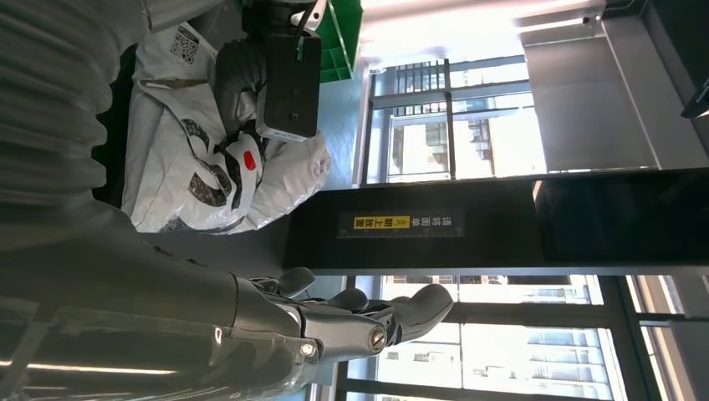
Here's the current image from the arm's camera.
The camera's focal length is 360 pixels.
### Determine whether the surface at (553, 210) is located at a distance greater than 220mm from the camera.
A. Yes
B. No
A.

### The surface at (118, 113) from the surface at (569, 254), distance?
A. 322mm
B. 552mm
B.

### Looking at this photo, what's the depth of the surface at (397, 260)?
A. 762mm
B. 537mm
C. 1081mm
B.

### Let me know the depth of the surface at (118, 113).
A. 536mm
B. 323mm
B.

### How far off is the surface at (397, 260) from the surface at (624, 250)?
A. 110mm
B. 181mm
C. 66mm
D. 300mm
D.

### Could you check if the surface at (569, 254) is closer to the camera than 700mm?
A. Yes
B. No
A.

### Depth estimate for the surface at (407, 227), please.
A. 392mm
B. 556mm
B.

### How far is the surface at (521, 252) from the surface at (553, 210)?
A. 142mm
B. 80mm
B.

